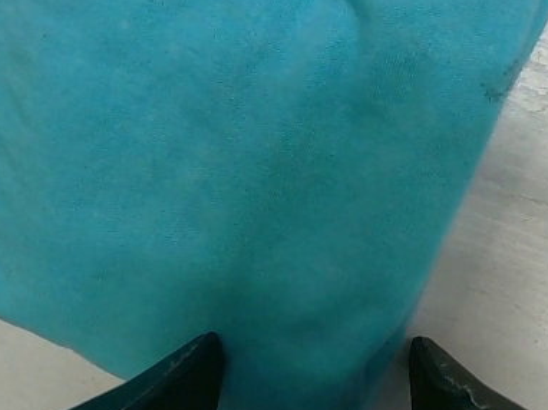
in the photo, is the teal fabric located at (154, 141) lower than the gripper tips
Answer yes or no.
no
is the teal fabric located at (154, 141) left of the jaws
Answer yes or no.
yes
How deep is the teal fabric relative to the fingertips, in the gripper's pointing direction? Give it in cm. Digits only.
2.7
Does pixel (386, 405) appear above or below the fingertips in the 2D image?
below
